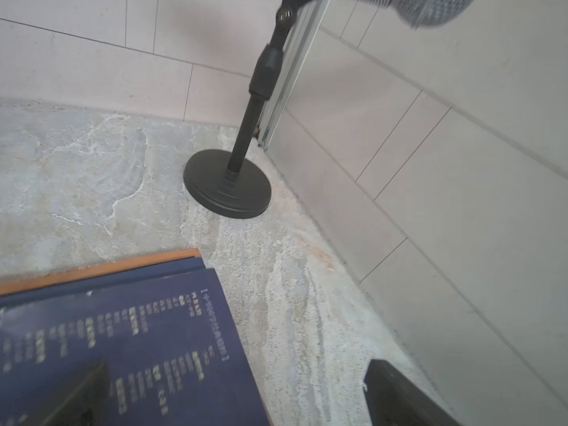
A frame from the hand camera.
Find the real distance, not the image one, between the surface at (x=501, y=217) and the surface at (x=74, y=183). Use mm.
390
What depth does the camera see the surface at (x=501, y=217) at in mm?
257
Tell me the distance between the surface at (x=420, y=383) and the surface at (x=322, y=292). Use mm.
106
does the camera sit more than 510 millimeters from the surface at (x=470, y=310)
No.
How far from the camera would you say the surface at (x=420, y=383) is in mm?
257
